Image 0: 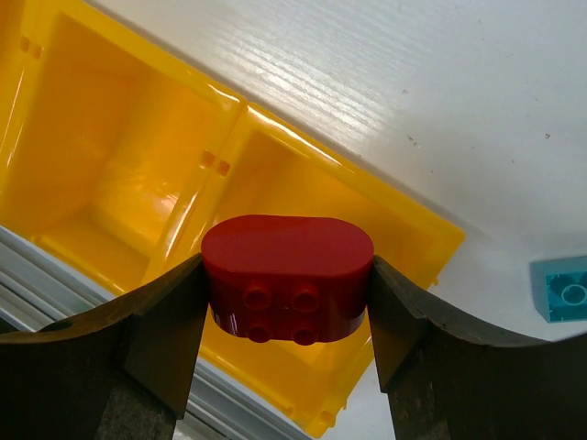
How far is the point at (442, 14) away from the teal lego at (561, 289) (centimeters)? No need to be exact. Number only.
18
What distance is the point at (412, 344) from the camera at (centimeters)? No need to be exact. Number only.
8
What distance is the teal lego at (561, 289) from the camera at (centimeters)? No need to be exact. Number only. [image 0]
21
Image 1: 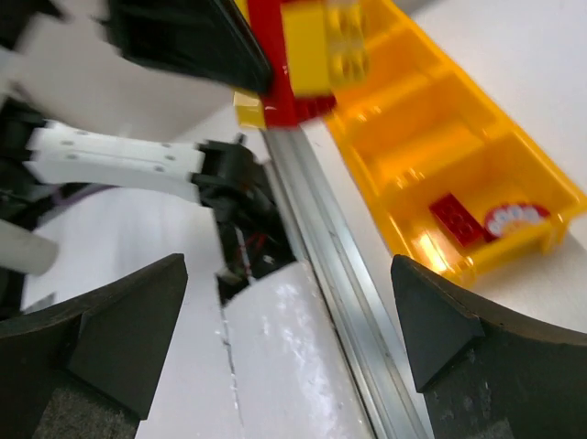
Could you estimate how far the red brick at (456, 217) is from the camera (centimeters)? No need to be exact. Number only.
42
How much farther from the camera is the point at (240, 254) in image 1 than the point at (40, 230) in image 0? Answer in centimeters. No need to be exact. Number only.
30
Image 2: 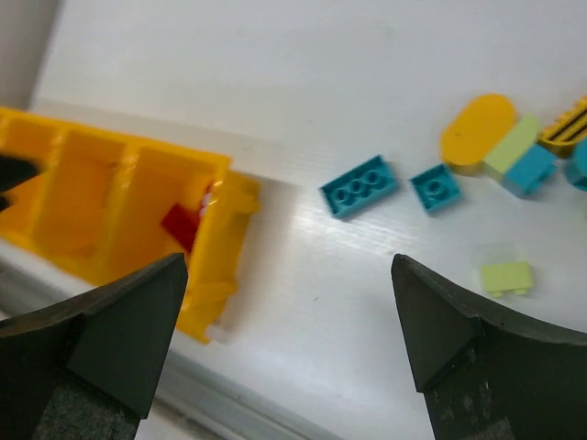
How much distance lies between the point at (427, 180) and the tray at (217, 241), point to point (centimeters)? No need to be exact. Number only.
19
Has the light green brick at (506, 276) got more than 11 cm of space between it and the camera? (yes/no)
yes
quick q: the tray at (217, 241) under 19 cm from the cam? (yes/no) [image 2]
no
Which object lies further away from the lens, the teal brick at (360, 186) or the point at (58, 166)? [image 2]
point at (58, 166)
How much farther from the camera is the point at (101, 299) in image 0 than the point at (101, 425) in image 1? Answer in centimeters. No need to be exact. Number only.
23
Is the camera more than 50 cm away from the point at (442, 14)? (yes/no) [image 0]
no
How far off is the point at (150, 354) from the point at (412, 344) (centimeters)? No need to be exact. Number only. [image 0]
6
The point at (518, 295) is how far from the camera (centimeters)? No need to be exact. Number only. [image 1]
37
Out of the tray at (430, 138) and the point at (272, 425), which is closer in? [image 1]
point at (272, 425)
